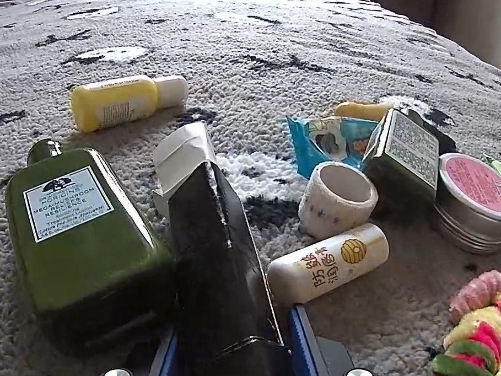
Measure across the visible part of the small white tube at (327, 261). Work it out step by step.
True size ≈ 1.9 cm
Edges: (319, 241), (337, 287)
Apparent size = sqrt((337 - 319)^2 + (287 - 241)^2) = 49 px
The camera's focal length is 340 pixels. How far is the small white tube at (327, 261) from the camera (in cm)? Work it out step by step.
Distance from the camera = focal length * true size / apparent size = 340 * 1.9 / 49 = 13.2 cm
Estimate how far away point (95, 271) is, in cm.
9.1
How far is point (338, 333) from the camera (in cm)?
12.2
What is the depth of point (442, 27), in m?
1.310
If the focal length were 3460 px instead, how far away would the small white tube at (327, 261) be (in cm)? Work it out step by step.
Distance from the camera = focal length * true size / apparent size = 3460 * 1.9 / 49 = 134.2 cm
